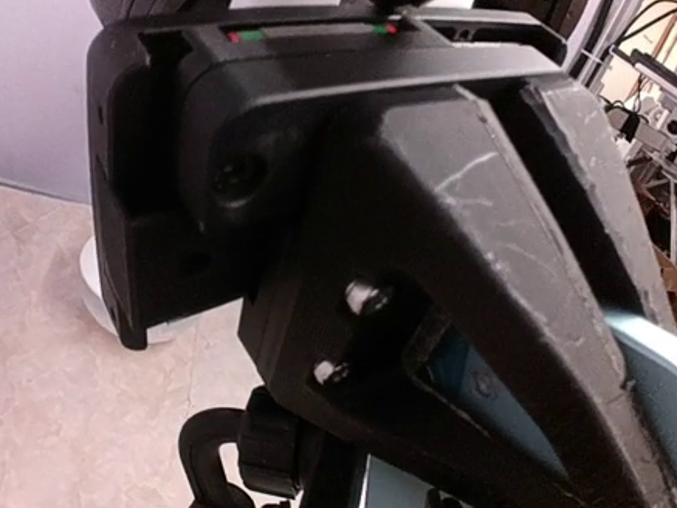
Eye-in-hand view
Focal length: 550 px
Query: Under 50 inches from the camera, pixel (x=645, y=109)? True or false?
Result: True.
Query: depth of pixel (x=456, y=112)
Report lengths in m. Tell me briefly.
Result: From the viewpoint of this photo, pixel (x=456, y=112) is 0.067 metres away.
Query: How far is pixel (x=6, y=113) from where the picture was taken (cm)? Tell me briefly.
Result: Pixel (x=6, y=113) appears at a camera distance of 56.2 centimetres.
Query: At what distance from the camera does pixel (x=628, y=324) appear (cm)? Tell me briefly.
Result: Pixel (x=628, y=324) lies at roughly 6.7 centimetres from the camera.
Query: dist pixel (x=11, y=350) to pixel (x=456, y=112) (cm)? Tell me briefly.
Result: Taking depth into account, pixel (x=11, y=350) and pixel (x=456, y=112) are 43.1 centimetres apart.
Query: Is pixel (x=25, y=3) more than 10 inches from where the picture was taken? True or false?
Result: True.
